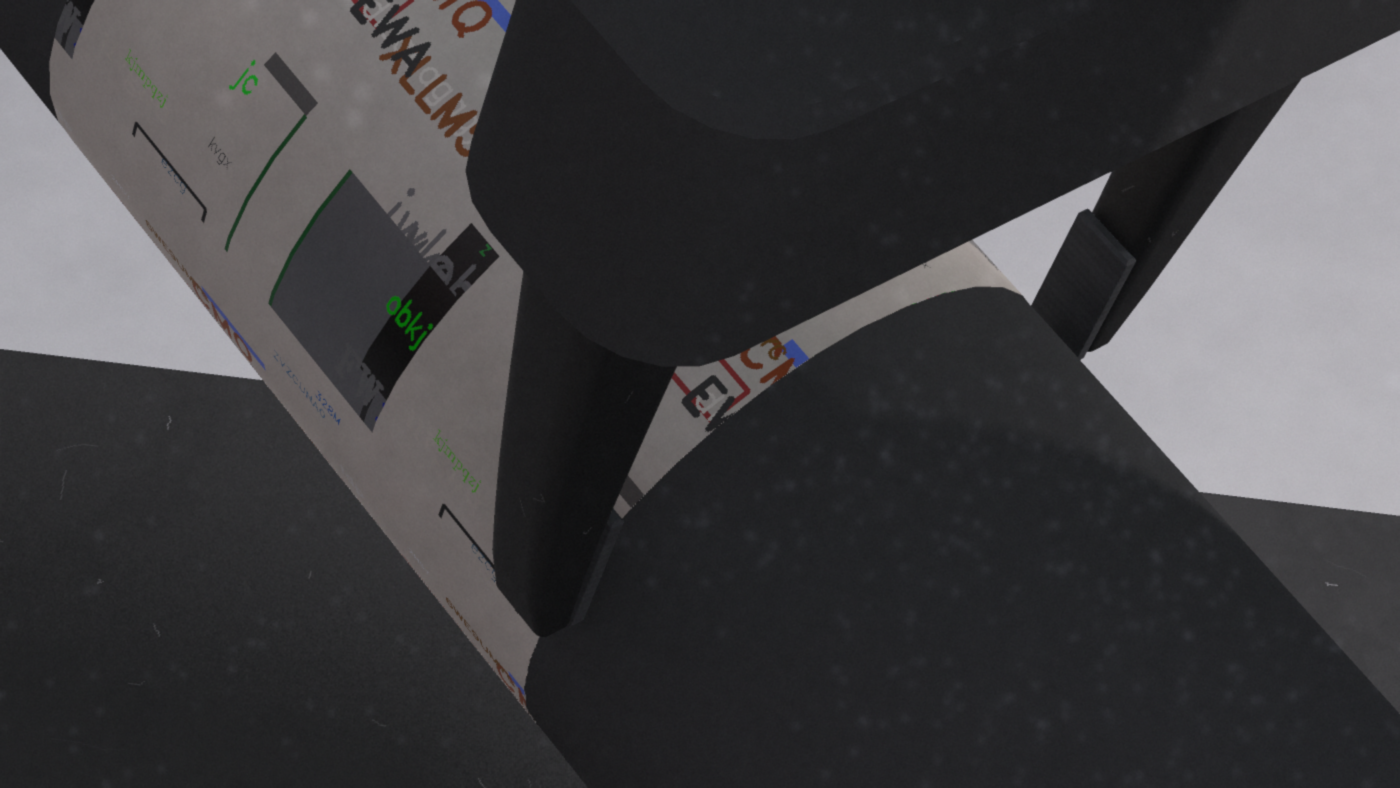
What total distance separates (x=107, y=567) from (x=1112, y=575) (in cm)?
42.5

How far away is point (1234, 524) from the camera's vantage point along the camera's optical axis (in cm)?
86.4

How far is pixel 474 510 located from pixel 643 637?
0.031 meters

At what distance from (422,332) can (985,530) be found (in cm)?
8.0

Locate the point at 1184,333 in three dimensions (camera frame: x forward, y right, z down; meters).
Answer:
(1.957, 0.245, -0.031)

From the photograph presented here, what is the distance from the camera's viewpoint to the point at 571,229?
0.405 meters

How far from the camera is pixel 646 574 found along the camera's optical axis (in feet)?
1.600

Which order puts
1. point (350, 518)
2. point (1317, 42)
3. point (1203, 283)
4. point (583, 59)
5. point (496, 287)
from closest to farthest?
point (583, 59) < point (1317, 42) < point (496, 287) < point (350, 518) < point (1203, 283)

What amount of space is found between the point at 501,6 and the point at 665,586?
0.083 metres

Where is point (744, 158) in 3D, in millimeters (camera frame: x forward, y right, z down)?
(386, 4, -23)

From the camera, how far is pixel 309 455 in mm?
882

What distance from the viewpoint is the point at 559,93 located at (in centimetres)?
39.7

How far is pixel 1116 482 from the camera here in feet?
1.609

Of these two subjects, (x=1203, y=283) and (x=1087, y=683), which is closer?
(x=1087, y=683)

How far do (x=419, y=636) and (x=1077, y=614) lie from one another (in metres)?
0.389

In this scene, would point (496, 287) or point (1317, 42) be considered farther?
point (496, 287)

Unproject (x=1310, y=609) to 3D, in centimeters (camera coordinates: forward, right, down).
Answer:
(84.8, 13.4, 4.7)

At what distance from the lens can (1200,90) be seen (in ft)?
1.460

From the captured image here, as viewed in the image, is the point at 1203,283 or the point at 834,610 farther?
the point at 1203,283

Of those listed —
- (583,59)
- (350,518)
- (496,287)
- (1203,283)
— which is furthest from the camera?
(1203,283)

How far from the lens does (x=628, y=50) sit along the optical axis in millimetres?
385

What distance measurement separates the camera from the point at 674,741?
48.8 centimetres

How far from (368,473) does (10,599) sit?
1.159ft
